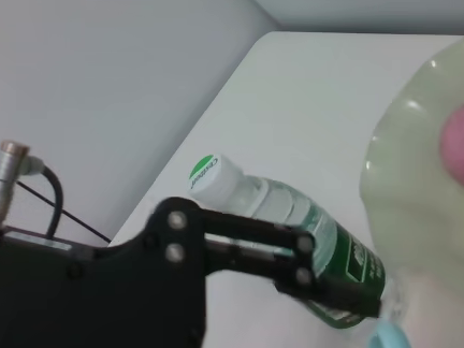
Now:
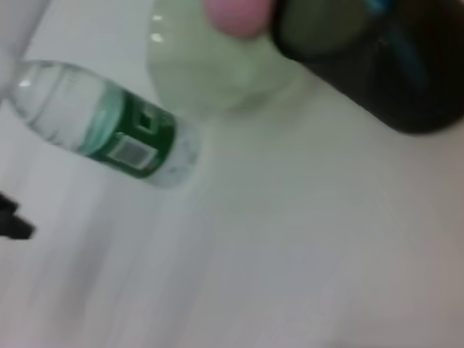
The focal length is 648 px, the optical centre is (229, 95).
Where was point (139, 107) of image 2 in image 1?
[350, 250]
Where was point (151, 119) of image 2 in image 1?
[361, 267]
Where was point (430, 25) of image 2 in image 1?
out of view
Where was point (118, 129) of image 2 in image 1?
[325, 274]
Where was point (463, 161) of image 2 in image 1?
out of view
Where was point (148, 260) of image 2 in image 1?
out of view
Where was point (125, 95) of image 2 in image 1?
[337, 233]
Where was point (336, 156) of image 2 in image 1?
out of view
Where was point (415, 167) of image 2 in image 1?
out of view
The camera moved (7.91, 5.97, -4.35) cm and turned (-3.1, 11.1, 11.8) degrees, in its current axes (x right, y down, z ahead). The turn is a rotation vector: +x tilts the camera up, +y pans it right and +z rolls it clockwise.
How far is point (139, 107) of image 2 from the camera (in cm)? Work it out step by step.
In image 1: (350, 250)
Lens distortion: small
Without the rotation = (350, 250) rotated by (3.1, -11.1, -11.8) degrees = (248, 196)
Shift in x = 248 - 139 = 109 px
Pixels from centre = 248 - 229 = 19 px
Depth = (focal length * move right - pixels from centre * move ahead) / shift = (648 * 7.91 - 19 * (-4.35)) / 109 = (5125.68 - (-82.65)) / 109 = 5208.33 / 109 = 47.8 cm
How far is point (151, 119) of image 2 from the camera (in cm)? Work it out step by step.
In image 1: (361, 267)
Lens distortion: small
Without the rotation = (361, 267) rotated by (3.1, -11.1, -11.8) degrees = (261, 210)
Shift in x = 261 - 151 = 110 px
Pixels from centre = 261 - 229 = 32 px
Depth = (focal length * move right - pixels from centre * move ahead) / shift = (648 * 7.91 - 32 * (-4.35)) / 110 = (5125.68 - (-139.2)) / 110 = 5264.88 / 110 = 47.9 cm
